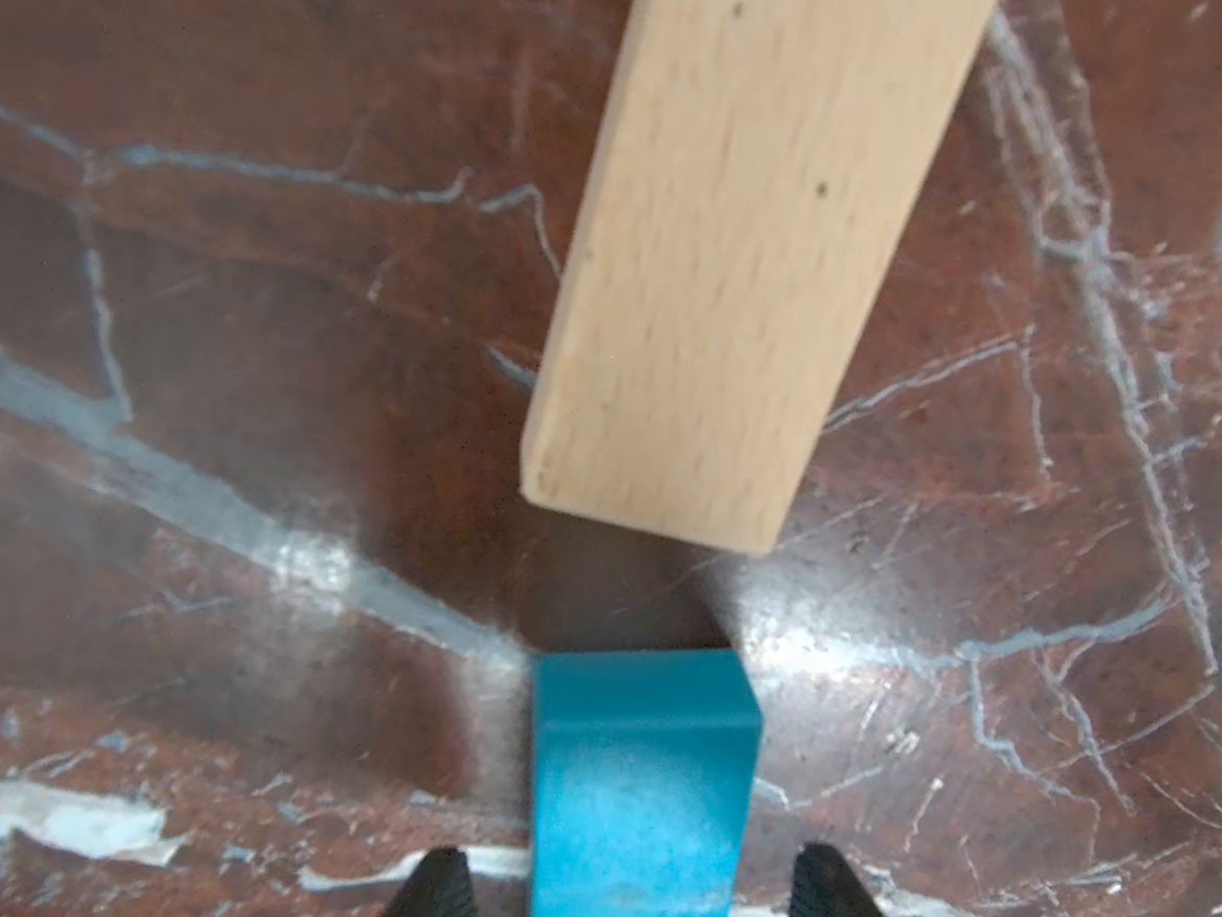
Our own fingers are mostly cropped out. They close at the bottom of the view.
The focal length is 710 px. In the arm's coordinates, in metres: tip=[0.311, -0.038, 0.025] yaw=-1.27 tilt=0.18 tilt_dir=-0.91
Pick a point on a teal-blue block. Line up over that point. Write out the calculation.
Teal-blue block: at (638, 837)
Going straight down, the gripper lands at: (631, 873)
Error right in the picture: about 0.002 m
Error up in the picture: about 0.006 m
Picture right, in the arm's axes = (cos(yaw), sin(yaw)) = (cos(-1.27), sin(-1.27)) = (0.296, -0.955)
Picture up, in the arm's axes = (-sin(yaw), cos(yaw)) = (0.955, 0.296)
Move = error right * picture right + error up * picture up = 0.002 * (0.296, -0.955) + 0.006 * (0.955, 0.296) = (0.006, 0.000) m
New position = tip + move = (0.311, -0.038) + (0.006, 0.000) = (0.317, -0.038) m
Length of the move = sqrt(0.006^2 + 0.000^2) = 0.006 m
Lined up to begin with (within 0.02 m)? 0.006 < 0.02, so yes
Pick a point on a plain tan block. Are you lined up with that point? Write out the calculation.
Plain tan block: at (762, 196)
Going straight down, the gripper lands at: (631, 873)
Error right in the picture: about 0.013 m
Error up in the picture: about 0.081 m
Picture right, in the arm's axes = (cos(yaw), sin(yaw)) = (cos(-1.27), sin(-1.27)) = (0.296, -0.955)
Picture up, in the arm's axes = (-sin(yaw), cos(yaw)) = (0.955, 0.296)
Move = error right * picture right + error up * picture up = 0.013 * (0.296, -0.955) + 0.081 * (0.955, 0.296) = (0.081, 0.012) m
New position = tip + move = (0.311, -0.038) + (0.081, 0.012) = (0.392, -0.026) m
Length of the move = sqrt(0.081^2 + 0.012^2) = 0.082 m
Lined up (within 0.02 m)? 0.082 >= 0.02, so no
